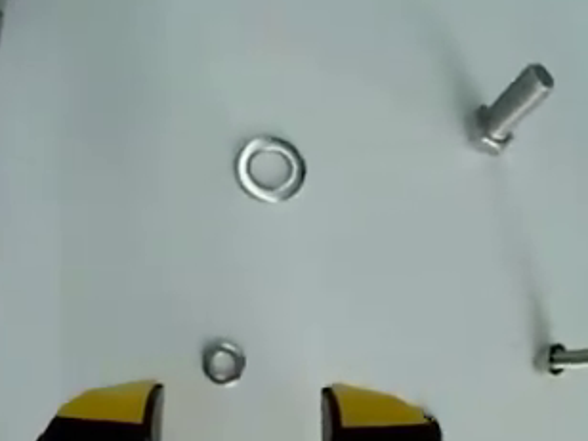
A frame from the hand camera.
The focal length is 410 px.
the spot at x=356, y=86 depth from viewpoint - 229mm
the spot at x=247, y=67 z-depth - 221mm
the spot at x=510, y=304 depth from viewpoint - 202mm
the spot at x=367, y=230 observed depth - 201mm
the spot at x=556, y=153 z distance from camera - 244mm
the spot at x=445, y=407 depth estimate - 179mm
